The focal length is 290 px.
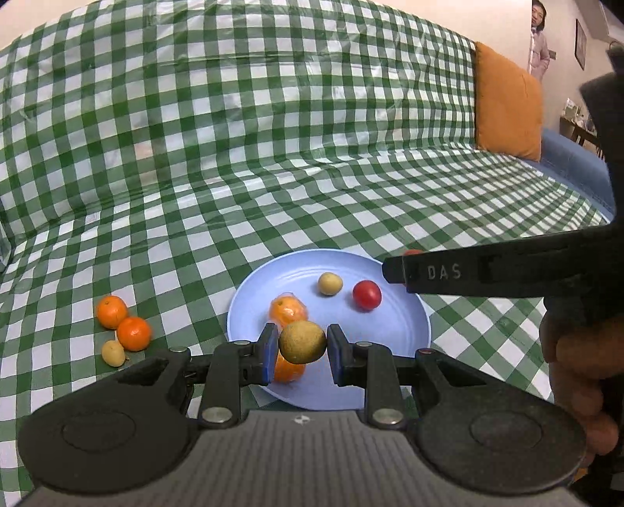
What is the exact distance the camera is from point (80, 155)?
14.93 inches

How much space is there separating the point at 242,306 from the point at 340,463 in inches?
9.93

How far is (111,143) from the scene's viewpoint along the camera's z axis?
0.406 meters

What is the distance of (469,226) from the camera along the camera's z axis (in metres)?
0.444

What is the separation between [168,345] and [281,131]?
474mm

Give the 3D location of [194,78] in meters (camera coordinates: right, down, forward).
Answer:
(-0.203, -0.334, 0.432)

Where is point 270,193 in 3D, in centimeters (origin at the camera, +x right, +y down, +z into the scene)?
(-5.9, -11.5, 48.8)

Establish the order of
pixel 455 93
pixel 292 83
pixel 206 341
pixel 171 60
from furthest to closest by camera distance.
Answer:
pixel 455 93 > pixel 292 83 > pixel 171 60 > pixel 206 341

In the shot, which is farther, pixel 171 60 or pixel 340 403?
pixel 171 60

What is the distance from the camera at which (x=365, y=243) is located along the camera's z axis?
0.407 meters

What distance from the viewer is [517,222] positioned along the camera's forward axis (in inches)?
19.46

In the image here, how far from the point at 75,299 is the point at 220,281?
204 millimetres

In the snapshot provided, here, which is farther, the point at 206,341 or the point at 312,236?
the point at 312,236

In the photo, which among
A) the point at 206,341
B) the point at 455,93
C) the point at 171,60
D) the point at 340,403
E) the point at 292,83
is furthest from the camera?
the point at 455,93

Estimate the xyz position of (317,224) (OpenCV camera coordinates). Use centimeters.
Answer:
(1.9, -5.2, 42.7)

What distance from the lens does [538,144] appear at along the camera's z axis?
0.894 m

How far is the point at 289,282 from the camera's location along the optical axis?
1.087 feet

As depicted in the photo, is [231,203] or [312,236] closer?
[312,236]

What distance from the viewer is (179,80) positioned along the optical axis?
16.47 inches

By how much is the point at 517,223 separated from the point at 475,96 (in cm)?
62.2

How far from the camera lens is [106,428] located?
1.79 inches

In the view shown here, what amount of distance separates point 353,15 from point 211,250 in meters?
0.642

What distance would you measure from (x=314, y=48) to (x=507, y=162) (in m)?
0.754
